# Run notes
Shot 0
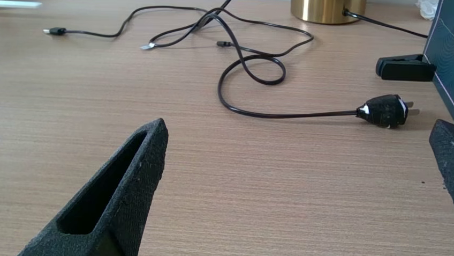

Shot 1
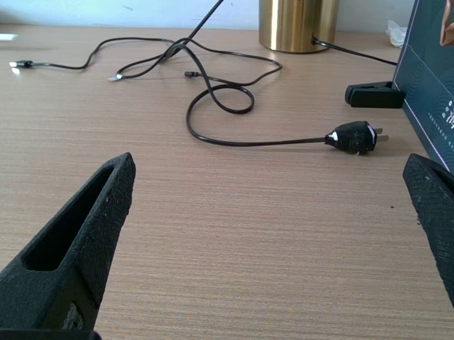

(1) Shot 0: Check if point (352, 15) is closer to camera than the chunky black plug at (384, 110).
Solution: no
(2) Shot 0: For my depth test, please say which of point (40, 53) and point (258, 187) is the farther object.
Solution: point (40, 53)
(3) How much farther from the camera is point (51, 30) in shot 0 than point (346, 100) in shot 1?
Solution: 12.1 cm
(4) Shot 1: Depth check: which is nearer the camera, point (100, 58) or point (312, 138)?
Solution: point (312, 138)
